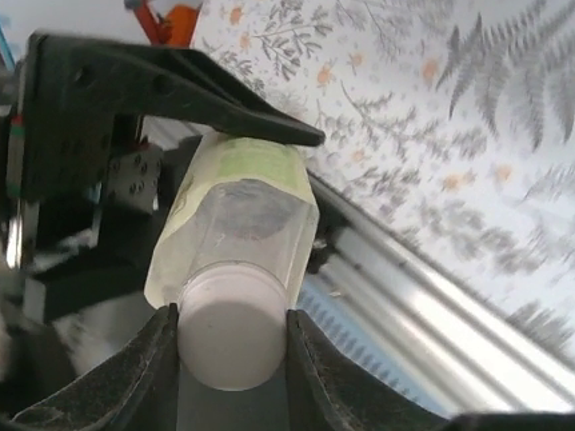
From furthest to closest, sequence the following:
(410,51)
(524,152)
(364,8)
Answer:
(364,8) → (410,51) → (524,152)

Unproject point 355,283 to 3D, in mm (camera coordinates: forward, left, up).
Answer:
(501, -64, -65)

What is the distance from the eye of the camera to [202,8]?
688 mm

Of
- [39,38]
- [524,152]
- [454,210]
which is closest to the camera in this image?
[39,38]

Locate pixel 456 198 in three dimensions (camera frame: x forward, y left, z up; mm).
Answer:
(432, -134, 13)

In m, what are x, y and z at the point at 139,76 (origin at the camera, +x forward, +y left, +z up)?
(0.190, 0.054, 0.050)

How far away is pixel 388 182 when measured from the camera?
0.477 metres

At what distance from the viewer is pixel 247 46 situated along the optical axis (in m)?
0.621

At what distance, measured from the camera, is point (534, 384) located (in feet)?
1.261

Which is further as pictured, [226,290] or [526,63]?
[526,63]

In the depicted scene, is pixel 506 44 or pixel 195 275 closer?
pixel 195 275

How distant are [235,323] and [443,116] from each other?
361 millimetres

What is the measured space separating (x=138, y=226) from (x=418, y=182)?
272 millimetres

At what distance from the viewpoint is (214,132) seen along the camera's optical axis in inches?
9.78

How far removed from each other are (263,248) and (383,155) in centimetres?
33.3

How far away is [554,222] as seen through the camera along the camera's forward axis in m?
0.380

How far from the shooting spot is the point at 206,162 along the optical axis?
0.207 metres

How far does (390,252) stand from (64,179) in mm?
328

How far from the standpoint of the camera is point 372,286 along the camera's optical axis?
1.599 ft

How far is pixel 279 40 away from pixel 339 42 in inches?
3.43

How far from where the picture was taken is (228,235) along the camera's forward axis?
17.0 cm

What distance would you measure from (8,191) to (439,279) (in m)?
0.345

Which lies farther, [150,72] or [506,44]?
[506,44]
